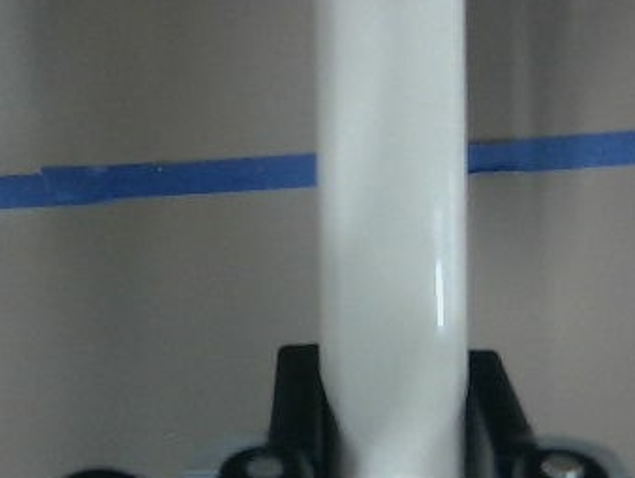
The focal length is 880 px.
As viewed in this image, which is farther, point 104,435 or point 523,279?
point 104,435

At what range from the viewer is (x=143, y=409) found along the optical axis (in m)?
0.27

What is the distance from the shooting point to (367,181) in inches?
5.37

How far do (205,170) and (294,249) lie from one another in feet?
0.11

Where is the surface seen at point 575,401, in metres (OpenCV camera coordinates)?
(0.078, 0.049, 0.269)

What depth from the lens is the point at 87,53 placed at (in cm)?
21.0

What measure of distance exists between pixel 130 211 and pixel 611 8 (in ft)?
0.43

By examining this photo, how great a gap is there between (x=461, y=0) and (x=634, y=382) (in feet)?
0.55

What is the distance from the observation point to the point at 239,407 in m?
0.27

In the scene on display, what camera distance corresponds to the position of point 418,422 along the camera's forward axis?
5.54 inches

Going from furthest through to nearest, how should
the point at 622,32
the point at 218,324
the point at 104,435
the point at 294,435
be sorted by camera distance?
the point at 104,435 → the point at 218,324 → the point at 622,32 → the point at 294,435

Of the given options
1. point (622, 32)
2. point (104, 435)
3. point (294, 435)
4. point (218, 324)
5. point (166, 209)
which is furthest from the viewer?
point (104, 435)

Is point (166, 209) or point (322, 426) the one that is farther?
point (166, 209)

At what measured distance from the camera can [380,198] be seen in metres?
0.14

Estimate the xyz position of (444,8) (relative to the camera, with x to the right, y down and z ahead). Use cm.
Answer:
(2.0, -3.6, 13.4)

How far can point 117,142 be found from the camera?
8.75 inches

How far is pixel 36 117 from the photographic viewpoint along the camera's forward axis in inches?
8.61

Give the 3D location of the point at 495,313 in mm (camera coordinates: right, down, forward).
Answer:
(51, 21, 251)

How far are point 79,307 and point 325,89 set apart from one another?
0.452 ft

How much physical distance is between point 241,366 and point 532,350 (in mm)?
85

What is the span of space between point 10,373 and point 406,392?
162 millimetres

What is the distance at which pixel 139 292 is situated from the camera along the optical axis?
24.7cm

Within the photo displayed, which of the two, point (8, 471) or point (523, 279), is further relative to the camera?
point (8, 471)
